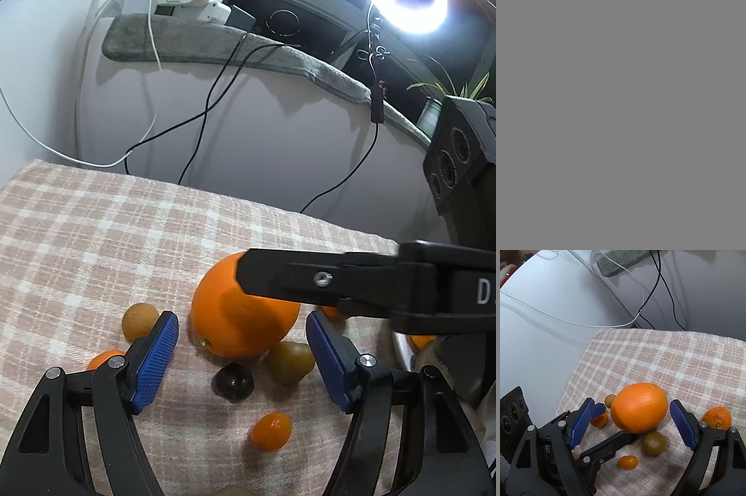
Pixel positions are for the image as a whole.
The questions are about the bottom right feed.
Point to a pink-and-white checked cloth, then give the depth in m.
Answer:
(696, 367), 0.146 m

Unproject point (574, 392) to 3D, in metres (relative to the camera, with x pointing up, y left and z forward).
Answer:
(-0.057, 0.139, 0.307)

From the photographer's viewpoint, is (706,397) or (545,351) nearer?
(706,397)

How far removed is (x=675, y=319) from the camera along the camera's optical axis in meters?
0.311

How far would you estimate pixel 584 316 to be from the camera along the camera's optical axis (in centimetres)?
34.0

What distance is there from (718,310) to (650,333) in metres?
0.221

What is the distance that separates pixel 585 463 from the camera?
7.4 cm

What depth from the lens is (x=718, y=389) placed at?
0.375ft

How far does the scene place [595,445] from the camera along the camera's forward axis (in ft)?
0.626

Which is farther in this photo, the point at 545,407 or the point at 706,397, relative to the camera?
the point at 545,407

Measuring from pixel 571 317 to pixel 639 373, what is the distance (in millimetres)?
282

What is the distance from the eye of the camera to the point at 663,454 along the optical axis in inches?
4.88

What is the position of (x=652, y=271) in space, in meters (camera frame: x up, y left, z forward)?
(0.267, -0.073, 0.213)

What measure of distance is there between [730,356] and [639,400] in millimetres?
150

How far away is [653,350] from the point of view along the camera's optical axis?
20.3 cm

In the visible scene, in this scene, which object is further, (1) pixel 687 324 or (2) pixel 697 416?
(1) pixel 687 324

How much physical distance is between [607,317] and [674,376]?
1.135 feet

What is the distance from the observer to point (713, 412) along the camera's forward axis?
0.298 feet
